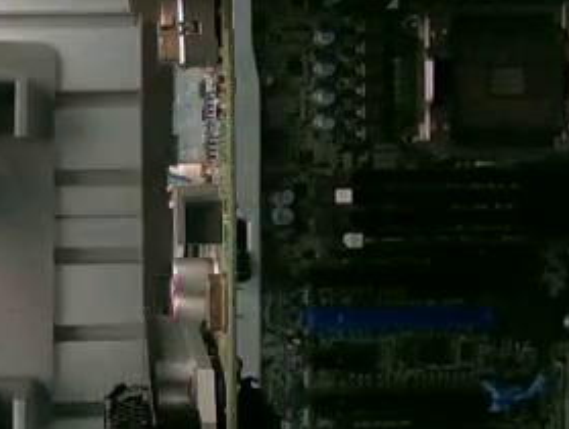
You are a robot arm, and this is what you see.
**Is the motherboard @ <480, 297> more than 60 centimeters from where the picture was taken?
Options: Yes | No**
No

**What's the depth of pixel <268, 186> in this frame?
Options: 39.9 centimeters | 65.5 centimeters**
39.9 centimeters

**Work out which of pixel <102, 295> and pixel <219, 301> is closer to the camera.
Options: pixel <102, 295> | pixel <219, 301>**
pixel <219, 301>

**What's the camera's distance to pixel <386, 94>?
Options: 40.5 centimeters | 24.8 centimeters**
40.5 centimeters

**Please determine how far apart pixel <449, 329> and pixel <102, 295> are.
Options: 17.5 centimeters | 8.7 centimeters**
17.5 centimeters

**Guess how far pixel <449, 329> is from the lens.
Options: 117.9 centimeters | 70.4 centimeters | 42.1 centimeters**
42.1 centimeters

